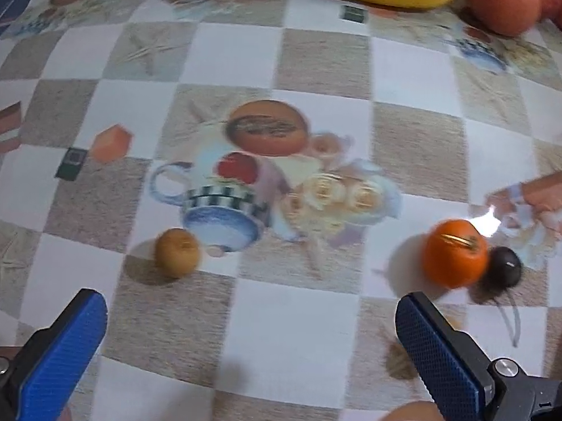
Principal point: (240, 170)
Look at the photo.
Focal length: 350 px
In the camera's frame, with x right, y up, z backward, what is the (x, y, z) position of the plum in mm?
138, -41, -147

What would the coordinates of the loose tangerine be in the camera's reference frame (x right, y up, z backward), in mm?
98, -30, -143

